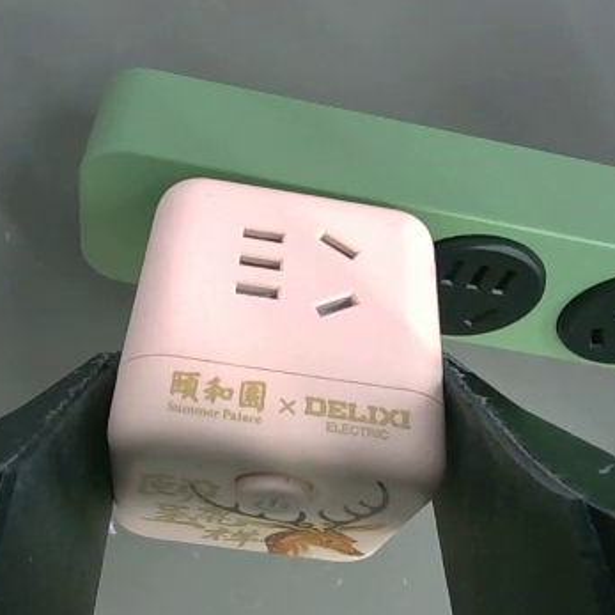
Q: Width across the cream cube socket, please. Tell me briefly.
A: Around 5.4 cm, I'd say.
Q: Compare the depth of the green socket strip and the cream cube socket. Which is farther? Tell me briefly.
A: The farther one is the green socket strip.
